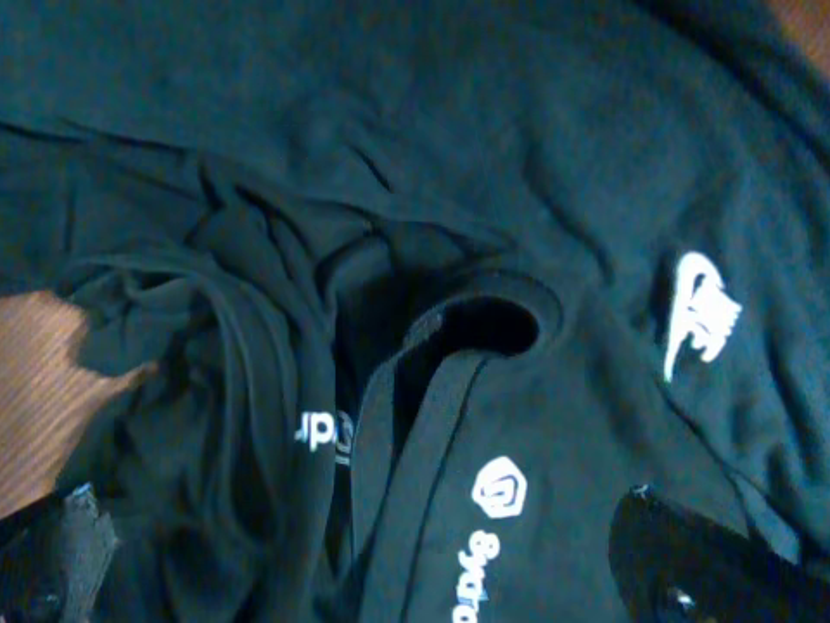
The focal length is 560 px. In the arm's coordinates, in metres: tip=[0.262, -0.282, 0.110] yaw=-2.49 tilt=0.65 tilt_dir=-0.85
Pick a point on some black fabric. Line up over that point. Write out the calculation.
Black fabric: pixel (261, 172)
Spot straight below the gripper: (373, 475)
Error right in the picture ≈ -0.042 m
Error up in the picture ≈ 0.109 m
Picture right, in the arm's axes = (cos(yaw), sin(yaw)) = (cos(-2.49), sin(-2.49)) = (-0.795, -0.606)
Picture up, in the arm's axes = (-sin(yaw), cos(yaw)) = (0.606, -0.795)
Move = error right × picture right + error up × picture up = -0.042 × (-0.795, -0.606) + 0.109 × (0.606, -0.795) = (0.099, -0.061) m
Target = tip + move = (0.262, -0.282) + (0.099, -0.061) = (0.361, -0.343) m
Distance to move = √(0.099² + (-0.061)²) = 0.116 m
Lined up already (within 0.02 m)? 0.116 ≥ 0.02, so no
